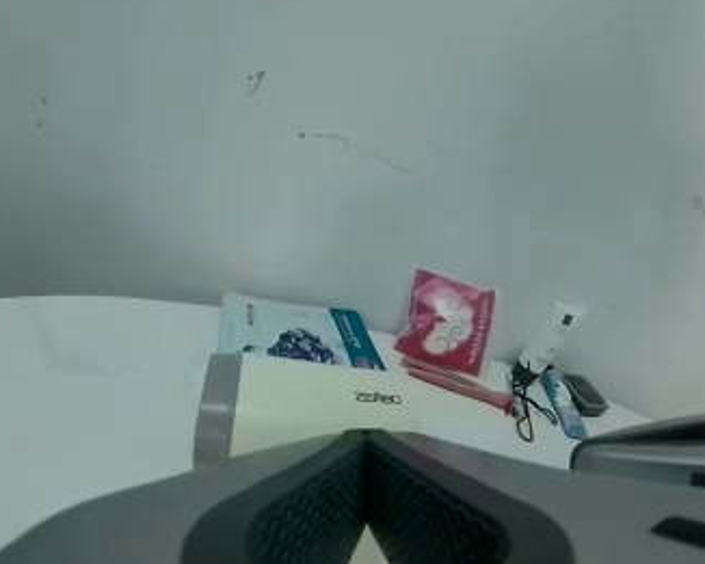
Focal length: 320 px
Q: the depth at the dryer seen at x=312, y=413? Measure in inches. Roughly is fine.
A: ~6 in.
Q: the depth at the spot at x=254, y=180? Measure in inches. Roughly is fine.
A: ~12 in.
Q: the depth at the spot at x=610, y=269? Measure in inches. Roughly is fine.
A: ~14 in.
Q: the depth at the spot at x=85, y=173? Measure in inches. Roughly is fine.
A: ~11 in.
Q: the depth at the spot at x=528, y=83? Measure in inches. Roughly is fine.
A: ~10 in.
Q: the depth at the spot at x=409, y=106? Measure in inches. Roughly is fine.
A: ~11 in.
